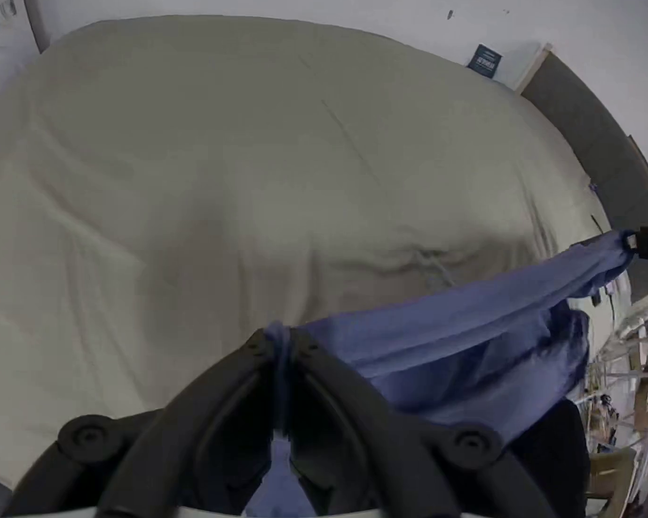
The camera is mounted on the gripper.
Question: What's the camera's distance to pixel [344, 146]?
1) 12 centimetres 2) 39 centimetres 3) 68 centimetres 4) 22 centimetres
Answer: 2)

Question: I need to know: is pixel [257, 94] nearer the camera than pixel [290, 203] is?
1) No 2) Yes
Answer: 1)

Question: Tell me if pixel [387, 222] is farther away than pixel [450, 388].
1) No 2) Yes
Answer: 2)

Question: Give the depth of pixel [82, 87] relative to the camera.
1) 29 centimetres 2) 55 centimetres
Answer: 1)

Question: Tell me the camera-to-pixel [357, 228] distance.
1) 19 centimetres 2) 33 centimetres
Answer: 2)

